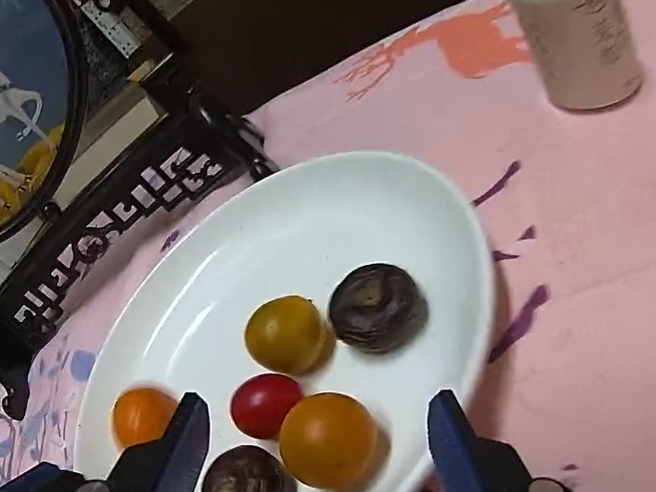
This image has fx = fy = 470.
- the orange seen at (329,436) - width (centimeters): 4
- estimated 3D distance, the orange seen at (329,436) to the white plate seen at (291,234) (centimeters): 17
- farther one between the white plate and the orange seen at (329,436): white plate
